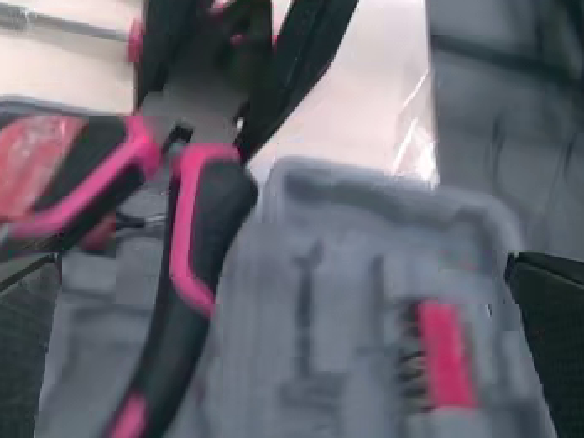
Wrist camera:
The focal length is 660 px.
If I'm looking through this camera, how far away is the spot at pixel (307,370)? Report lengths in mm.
Roughly 247 millimeters
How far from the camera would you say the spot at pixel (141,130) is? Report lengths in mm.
Roughly 169 millimeters
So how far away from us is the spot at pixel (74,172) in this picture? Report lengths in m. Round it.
Roughly 0.16 meters
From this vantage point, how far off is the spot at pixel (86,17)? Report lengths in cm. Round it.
Roughly 35 centimeters
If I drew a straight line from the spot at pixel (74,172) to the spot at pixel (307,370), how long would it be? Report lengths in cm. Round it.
Roughly 13 centimeters
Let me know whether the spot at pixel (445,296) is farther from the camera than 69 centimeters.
Nope
